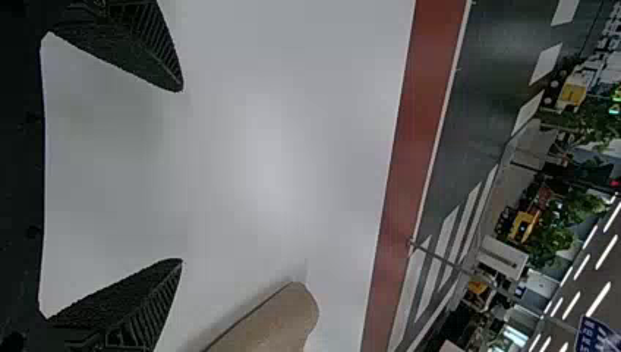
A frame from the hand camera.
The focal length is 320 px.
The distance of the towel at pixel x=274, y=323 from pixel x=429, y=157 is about 115.9 in.
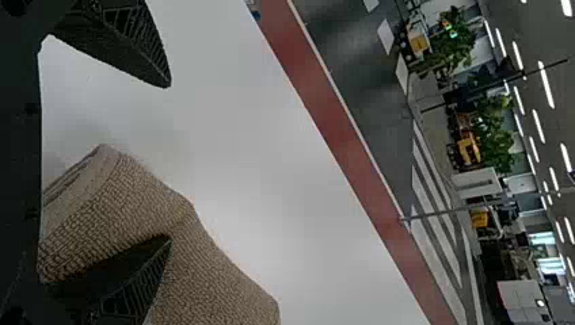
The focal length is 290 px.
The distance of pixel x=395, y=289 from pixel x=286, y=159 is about 13.6 in.
